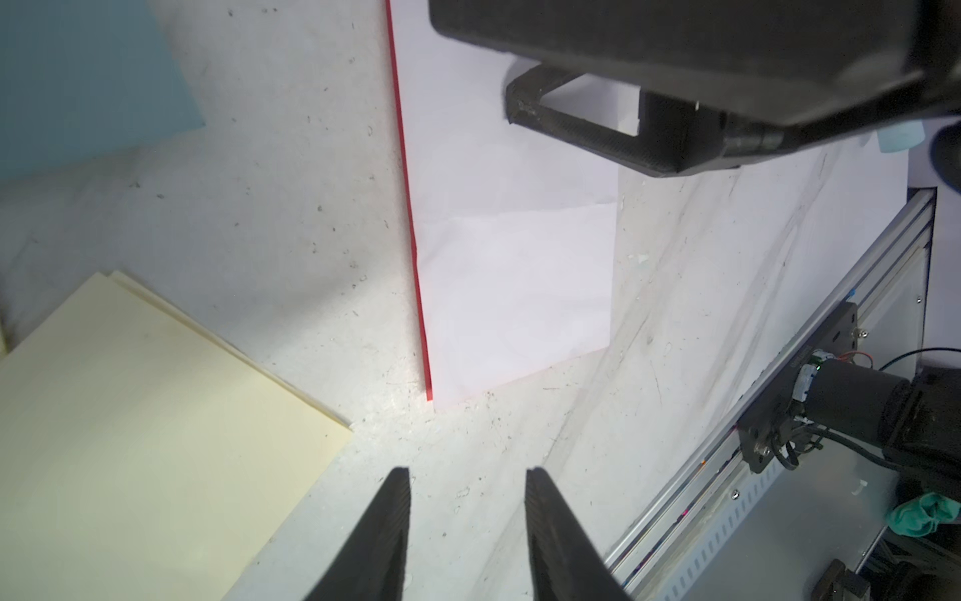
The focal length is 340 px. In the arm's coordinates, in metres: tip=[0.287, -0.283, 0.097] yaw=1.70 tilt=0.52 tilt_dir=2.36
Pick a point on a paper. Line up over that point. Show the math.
Paper: pixel (161, 454)
Where the gripper would land: (406, 381)
Error right in the image ≈ -0.095 m
Error up in the image ≈ -0.009 m
Image right, in the arm's axes = (cos(yaw), sin(yaw)) = (cos(1.70), sin(1.70)) = (-0.129, 0.992)
Image up, in the arm's axes = (-sin(yaw), cos(yaw)) = (-0.992, -0.129)
Move = error right × image right + error up × image up = -0.095 × (-0.129, 0.992) + (-0.009) × (-0.992, -0.129) = (0.021, -0.093) m
New position = tip + move = (0.287, -0.283) + (0.021, -0.093) = (0.308, -0.376) m
Length of the move = √(0.021² + (-0.093)²) = 0.095 m
Lined up before the move (within 0.02 m)? 0.095 ≥ 0.02, so no
